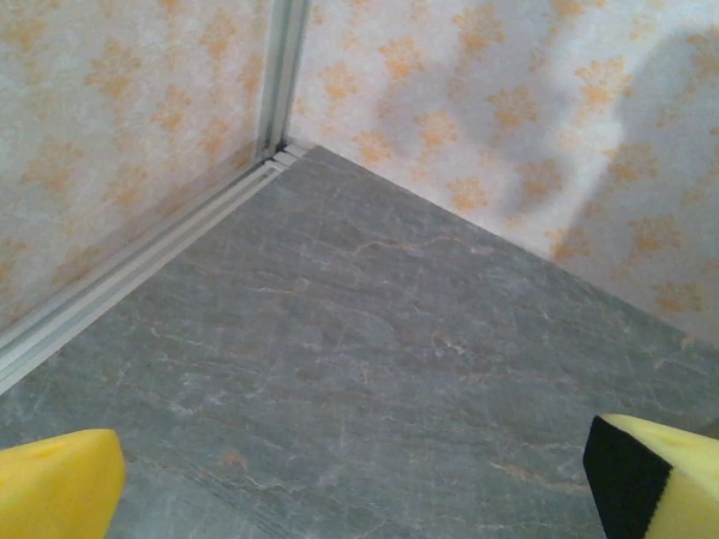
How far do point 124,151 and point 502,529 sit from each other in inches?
18.80

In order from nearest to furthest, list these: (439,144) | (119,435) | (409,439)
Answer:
(119,435) < (409,439) < (439,144)

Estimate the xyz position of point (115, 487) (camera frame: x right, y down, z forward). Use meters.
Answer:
(-0.049, 0.044, 0.092)

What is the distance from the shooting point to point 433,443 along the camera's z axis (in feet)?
1.343

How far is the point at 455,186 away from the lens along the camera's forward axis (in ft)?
2.069

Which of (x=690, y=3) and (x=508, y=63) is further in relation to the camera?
(x=508, y=63)

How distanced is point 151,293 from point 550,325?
432 mm

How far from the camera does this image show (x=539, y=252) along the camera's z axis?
2.077 ft

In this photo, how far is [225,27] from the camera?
496mm

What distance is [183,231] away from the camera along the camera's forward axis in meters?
0.516

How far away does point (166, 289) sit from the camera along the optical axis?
44.5 cm

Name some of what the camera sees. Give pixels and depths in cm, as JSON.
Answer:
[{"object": "table", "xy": [364, 340], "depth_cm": 46.6}]

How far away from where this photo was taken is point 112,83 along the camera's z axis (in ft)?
1.311

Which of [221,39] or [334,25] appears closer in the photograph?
[221,39]

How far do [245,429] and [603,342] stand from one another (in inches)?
16.39

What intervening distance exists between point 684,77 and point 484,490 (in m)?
0.429

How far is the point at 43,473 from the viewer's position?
73 millimetres

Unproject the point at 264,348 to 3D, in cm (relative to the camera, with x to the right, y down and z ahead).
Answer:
(-8.7, 7.2, 43.0)
